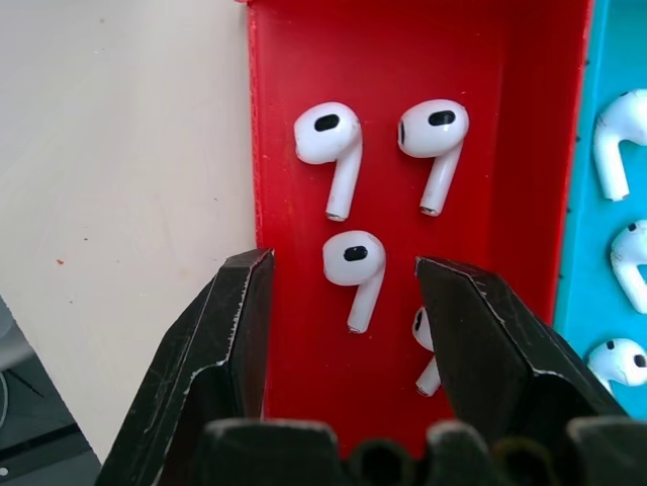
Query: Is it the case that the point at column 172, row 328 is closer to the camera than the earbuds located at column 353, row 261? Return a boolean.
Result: True
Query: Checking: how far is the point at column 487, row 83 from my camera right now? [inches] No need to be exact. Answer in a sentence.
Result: That's 4 inches.
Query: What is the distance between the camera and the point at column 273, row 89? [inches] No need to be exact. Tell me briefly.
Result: Somewhere near 4 inches.
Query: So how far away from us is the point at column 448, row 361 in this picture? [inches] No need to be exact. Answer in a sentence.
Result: It's roughly 4 inches from the lens.
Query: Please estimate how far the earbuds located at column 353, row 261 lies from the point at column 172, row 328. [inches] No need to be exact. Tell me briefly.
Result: approx 2 inches
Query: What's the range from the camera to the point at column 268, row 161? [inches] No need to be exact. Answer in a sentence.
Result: The depth is 4 inches.
